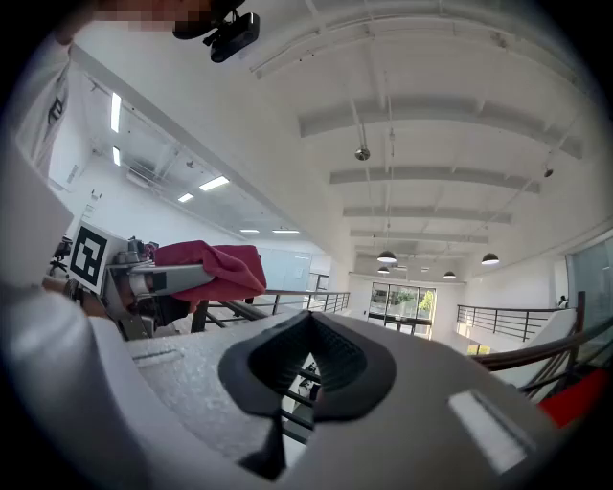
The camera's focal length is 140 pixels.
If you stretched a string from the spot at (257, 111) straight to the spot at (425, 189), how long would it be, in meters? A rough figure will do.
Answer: approximately 3.6 meters
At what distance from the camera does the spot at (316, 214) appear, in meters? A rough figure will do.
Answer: approximately 2.9 meters
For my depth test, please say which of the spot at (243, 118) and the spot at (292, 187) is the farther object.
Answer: the spot at (292, 187)
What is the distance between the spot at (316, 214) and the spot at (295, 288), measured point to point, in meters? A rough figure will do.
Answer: approximately 3.5 meters
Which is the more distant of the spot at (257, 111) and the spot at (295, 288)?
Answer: the spot at (295, 288)
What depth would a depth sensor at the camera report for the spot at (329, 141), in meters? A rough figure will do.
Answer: approximately 2.3 meters
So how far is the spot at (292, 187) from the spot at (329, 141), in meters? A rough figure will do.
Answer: approximately 1.2 meters
